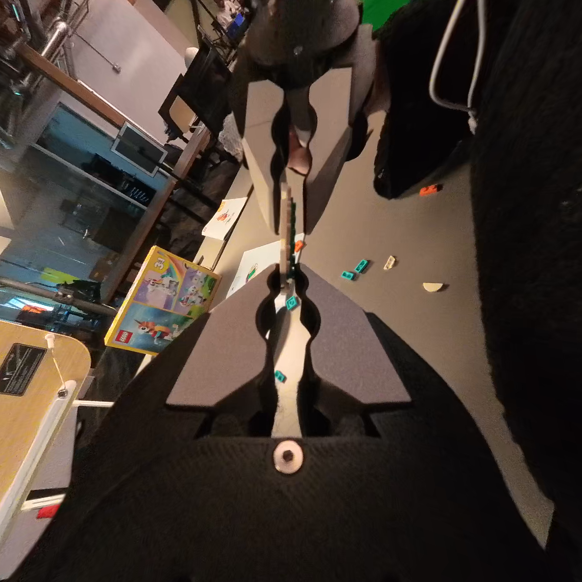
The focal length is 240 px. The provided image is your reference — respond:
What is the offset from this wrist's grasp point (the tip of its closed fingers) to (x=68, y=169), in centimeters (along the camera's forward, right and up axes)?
(452.8, -425.6, 230.6)

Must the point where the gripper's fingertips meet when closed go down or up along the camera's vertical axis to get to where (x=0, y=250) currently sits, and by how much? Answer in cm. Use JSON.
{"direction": "up", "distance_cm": 7.7}

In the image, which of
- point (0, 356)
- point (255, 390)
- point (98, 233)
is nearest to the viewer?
point (255, 390)

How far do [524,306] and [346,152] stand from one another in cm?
11.9

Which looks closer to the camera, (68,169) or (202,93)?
(202,93)

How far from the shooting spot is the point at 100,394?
11.606 ft

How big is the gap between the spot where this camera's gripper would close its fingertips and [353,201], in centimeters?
23.7

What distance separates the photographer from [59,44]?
365.2 centimetres

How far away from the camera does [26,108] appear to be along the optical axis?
13.339 ft

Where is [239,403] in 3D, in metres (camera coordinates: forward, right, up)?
(0.066, -0.014, -0.030)

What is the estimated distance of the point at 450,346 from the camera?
19.5 centimetres

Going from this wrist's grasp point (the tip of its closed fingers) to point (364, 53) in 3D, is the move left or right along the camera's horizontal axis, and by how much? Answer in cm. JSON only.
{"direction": "right", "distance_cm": 4.4}

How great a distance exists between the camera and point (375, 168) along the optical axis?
1.019ft

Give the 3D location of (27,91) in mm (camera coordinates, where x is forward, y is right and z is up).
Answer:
(3563, -3846, 2904)

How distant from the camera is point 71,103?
451.8cm

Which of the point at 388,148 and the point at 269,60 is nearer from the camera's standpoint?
the point at 269,60

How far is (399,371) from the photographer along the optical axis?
2.87 inches

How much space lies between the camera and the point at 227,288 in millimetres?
503

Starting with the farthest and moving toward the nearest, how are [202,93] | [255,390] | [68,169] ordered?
[68,169] → [202,93] → [255,390]

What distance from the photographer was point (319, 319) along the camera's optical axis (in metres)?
0.09

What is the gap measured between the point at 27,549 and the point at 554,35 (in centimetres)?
320.7

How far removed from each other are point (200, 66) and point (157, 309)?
82.68 inches

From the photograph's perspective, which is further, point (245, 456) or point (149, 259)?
point (149, 259)

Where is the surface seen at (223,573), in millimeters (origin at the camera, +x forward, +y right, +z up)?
(37, -10, -43)

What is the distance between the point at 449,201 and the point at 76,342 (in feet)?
1.82

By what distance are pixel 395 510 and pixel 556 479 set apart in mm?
95

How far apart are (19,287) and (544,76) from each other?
2.945 ft
